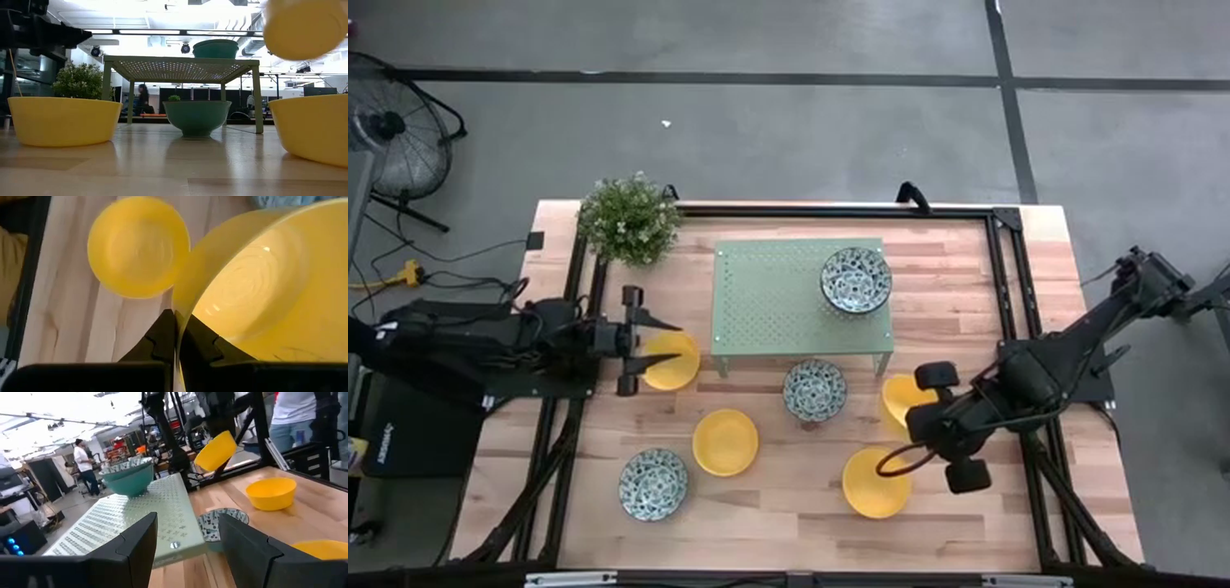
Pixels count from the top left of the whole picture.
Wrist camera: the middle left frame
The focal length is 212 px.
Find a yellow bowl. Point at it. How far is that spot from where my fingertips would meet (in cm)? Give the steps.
Where the fingertips would meet: at (176, 317), depth ≈ 10.9 cm
Yellow bowl: at (133, 244), depth ≈ 28.8 cm
Forward = object depth - fingertip depth = 28.8 - 10.9 = 17.9 cm
Right of the fingertips ≈ -4.1 cm
Down from the fingertips ≈ -6.8 cm
Distance = √(forward² + right² + down²) = √(17.9² + (-4.1)² + (-6.8)²) = 19.6 cm
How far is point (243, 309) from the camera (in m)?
0.146
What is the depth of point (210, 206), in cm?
28.7
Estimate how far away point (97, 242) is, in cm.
26.0
